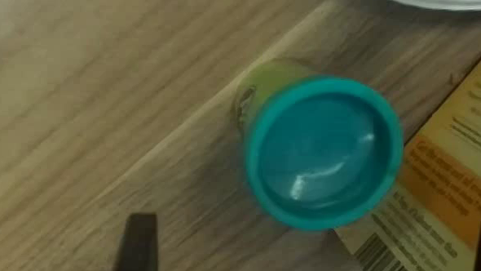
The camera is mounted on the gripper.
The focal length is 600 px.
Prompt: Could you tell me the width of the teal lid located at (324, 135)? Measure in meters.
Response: 0.051 m

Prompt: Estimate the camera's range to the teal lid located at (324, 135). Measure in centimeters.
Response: 18.6 cm

